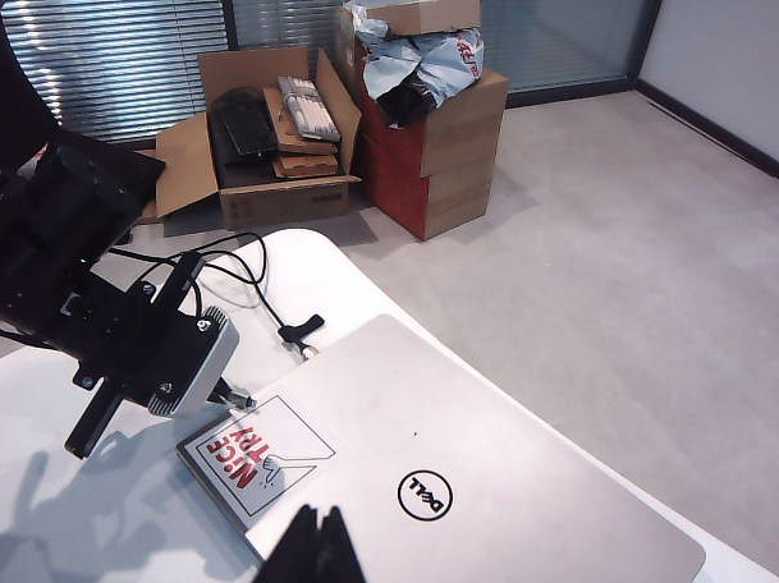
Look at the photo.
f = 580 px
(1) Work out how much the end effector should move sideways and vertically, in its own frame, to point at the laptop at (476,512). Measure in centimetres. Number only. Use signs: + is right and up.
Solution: (7.5, -26.3)
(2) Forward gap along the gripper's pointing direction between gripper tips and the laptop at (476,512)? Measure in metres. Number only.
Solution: 0.218
